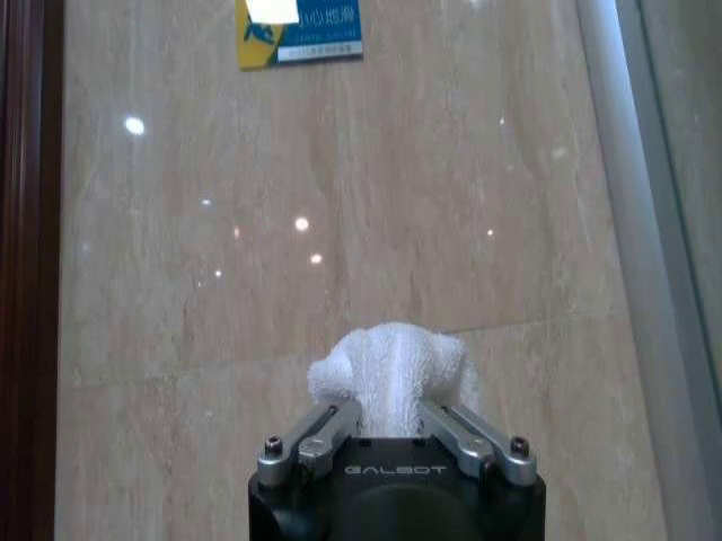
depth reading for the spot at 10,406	10.8 inches
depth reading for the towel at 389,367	7.1 inches
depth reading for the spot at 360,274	12.7 inches
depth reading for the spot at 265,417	11.9 inches
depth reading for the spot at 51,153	12.3 inches
